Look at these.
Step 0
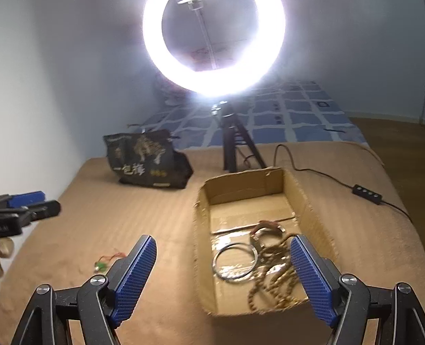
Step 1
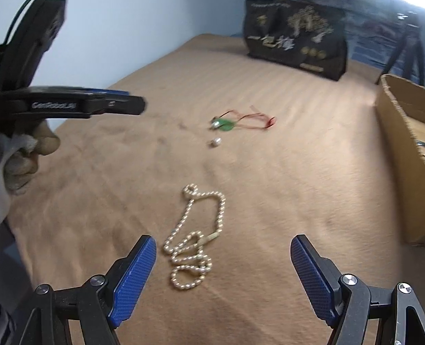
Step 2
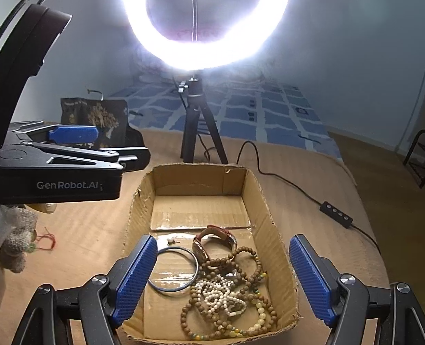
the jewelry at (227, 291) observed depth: 21.6 centimeters
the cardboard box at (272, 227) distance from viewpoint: 25.2 centimeters
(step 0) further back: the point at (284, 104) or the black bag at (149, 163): The point at (284, 104)
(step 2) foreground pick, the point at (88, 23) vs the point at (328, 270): The point at (328, 270)
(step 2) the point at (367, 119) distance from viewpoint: 138.1 centimeters
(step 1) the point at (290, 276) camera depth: 13.8 centimeters
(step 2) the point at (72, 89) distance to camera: 67.5 centimeters
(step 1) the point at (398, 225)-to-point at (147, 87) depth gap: 26.7 centimeters
